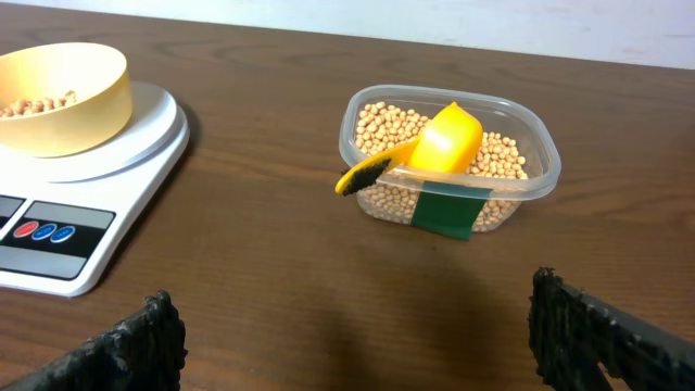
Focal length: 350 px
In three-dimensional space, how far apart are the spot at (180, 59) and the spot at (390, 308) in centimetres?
~44.0 cm
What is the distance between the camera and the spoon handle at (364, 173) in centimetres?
~18.7 cm
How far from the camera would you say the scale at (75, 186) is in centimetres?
~27.4 cm
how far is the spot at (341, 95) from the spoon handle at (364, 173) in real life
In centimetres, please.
~27.4 cm
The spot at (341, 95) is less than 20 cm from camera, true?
no
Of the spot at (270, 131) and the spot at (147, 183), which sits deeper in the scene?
the spot at (270, 131)
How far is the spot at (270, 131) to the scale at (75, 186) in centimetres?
~17.8 cm
